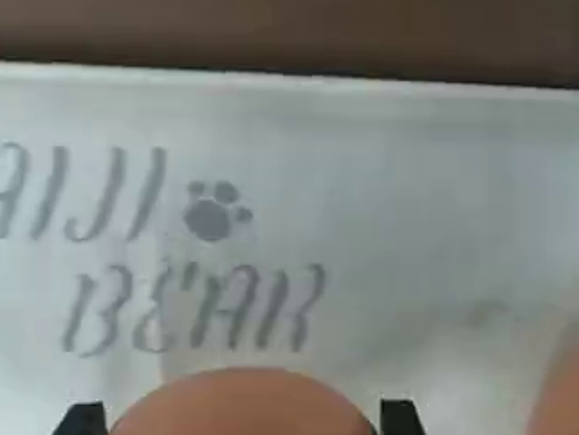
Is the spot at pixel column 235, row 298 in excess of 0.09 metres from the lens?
Yep
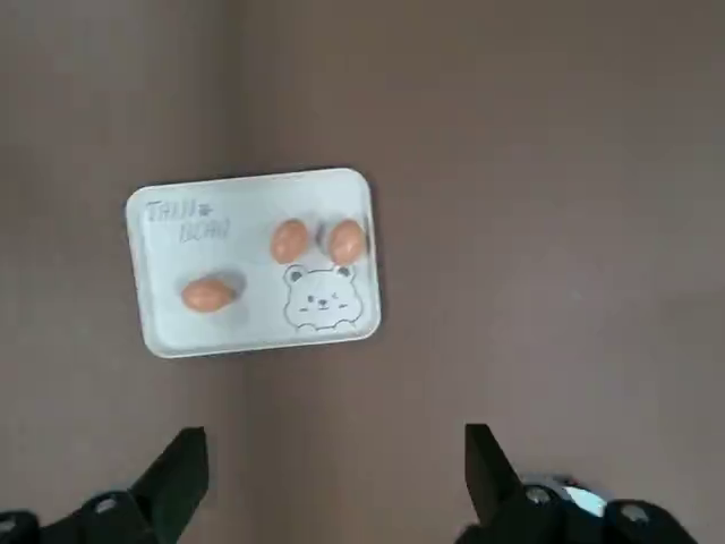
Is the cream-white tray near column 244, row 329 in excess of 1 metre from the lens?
Nope
